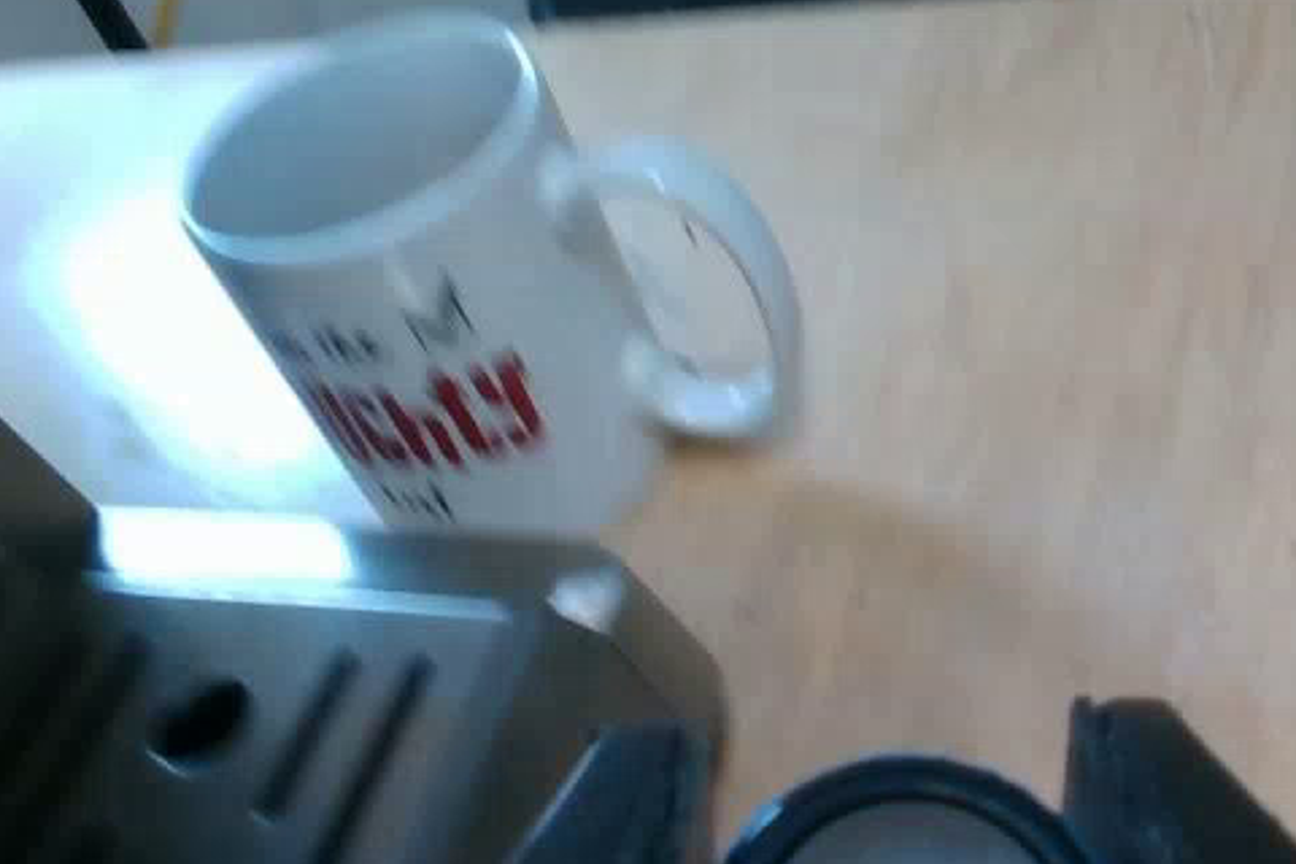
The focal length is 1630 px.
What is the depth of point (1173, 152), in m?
0.43
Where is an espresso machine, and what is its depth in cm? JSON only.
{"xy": [325, 803], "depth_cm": 27.6}
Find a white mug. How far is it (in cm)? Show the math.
Position in the image: (500, 287)
Edges: (344, 34), (650, 483)
Span in pixels = sqrt((650 - 344)^2 + (483 - 34)^2) = 543 px
Actual span: about 12.4 cm
Distance from the camera = focal length * actual span / span in pixels = 1630 * 12.4 / 543 = 37.2 cm
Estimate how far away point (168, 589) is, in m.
0.32
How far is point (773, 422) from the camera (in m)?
0.40
